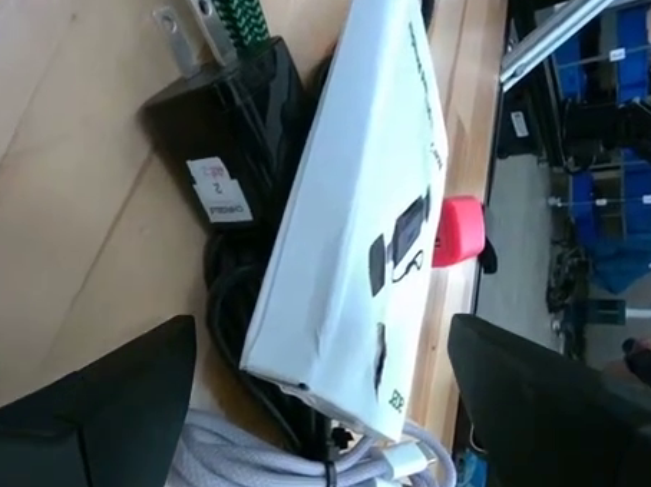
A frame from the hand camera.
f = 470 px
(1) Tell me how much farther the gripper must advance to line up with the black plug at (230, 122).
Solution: about 1.0 cm
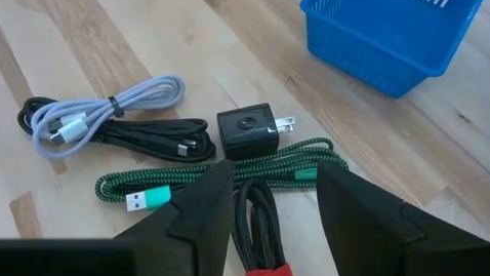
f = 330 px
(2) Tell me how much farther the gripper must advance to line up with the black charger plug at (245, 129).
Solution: about 11.7 cm
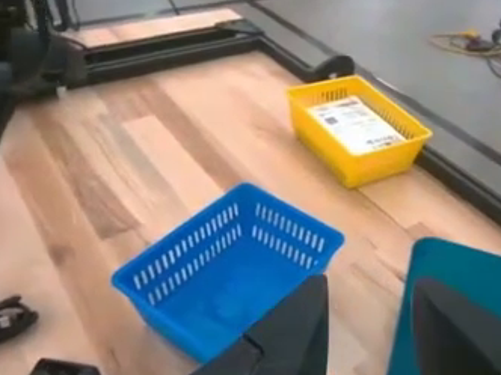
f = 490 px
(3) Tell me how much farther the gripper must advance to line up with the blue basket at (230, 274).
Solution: about 29.5 cm
